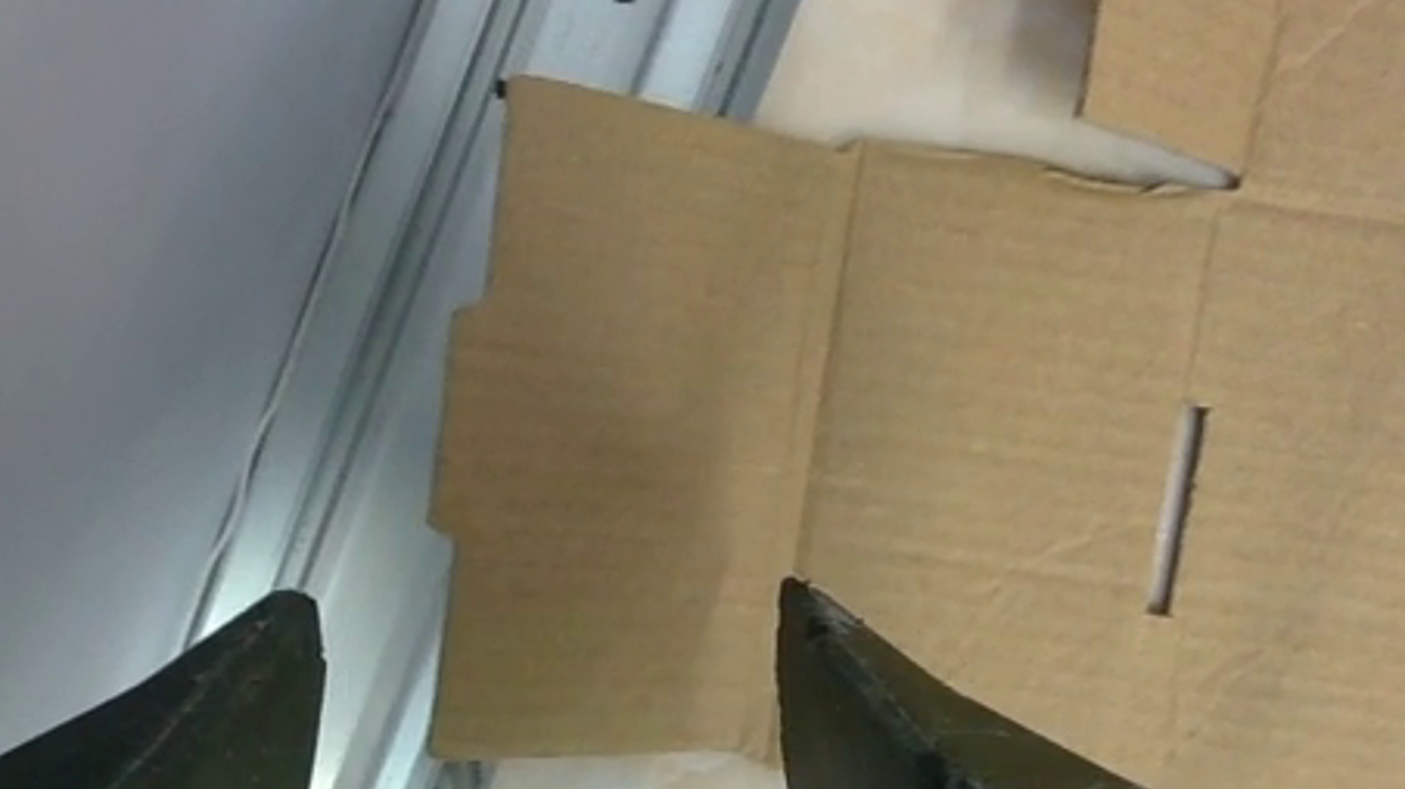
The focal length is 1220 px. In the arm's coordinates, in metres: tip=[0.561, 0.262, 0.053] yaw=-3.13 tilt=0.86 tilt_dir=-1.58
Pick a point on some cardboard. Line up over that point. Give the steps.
Cardboard: at (902, 377)
Where the gripper would land: (542, 615)
Error right in the image ≈ 0.051 m
Error up in the image ≈ 0.030 m
Image right, in the arm's axes = (cos(yaw), sin(yaw)) = (cos(-3.13), sin(-3.13)) = (-1.000, -0.012)
Image up, in the arm's axes = (-sin(yaw), cos(yaw)) = (0.012, -1.000)
Move = error right * image right + error up * image up = 0.051 * (-1.000, -0.012) + 0.030 * (0.012, -1.000) = (-0.051, -0.031) m
Goal = tip + move = (0.561, 0.262) + (-0.051, -0.031) = (0.510, 0.231) m
Length of the move = sqrt((-0.051)^2 + (-0.031)^2) = 0.060 m
Already lined up (within 0.02 m)? 0.060 >= 0.02, so no
